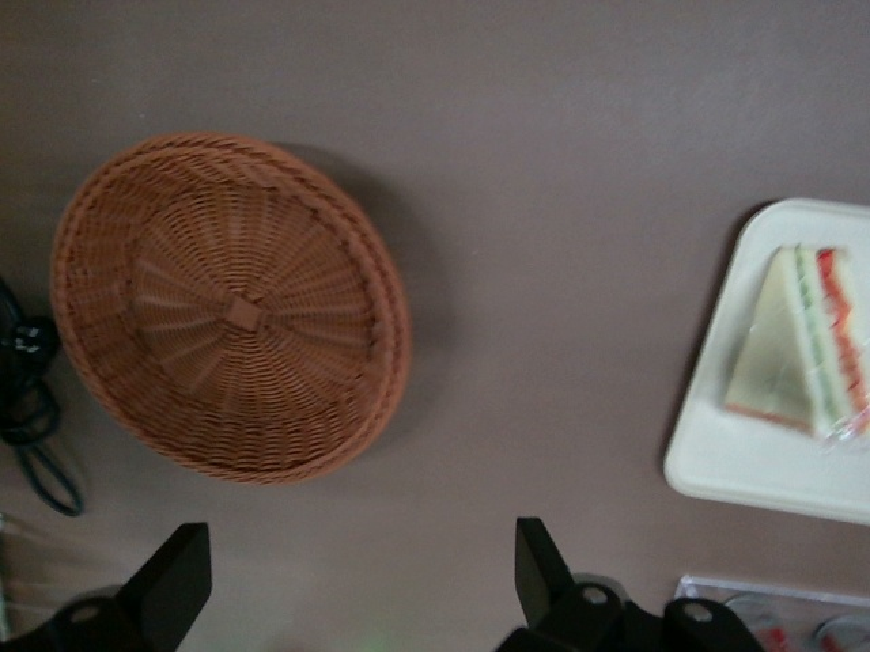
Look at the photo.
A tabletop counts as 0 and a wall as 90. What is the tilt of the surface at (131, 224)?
55 degrees

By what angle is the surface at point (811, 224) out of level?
3 degrees

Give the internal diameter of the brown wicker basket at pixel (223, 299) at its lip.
10.5 inches

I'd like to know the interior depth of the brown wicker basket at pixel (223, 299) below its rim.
1.9 inches

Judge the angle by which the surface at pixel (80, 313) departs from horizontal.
57 degrees

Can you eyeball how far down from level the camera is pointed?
70 degrees

